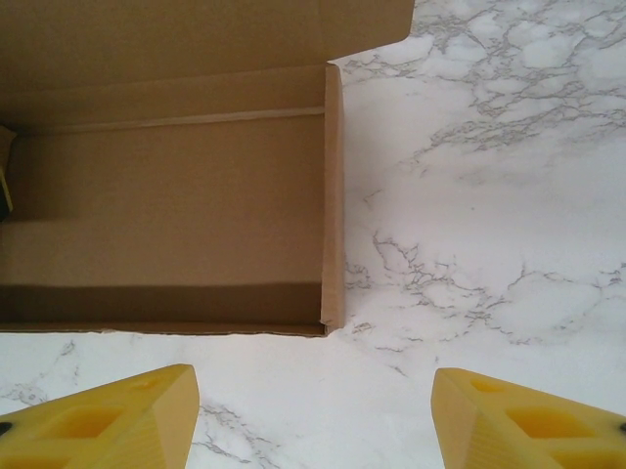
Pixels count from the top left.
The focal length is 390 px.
How far does the cardboard located at (174, 176) sit from the gripper fingertips? (in mm)
Answer: ~233 mm
Which side of the fingers is the lid located at (60, 43) on, and how far over? (in mm)
Answer: left: 137 mm
Tell me whether the lid located at (60, 43) is above or below the gripper axis in the wrist view, and how far. (in mm)
Answer: up: 81 mm
Forward distance along the gripper's pointing direction, fingertips to the lid located at (60, 43)? (in mm)
Answer: ~157 mm
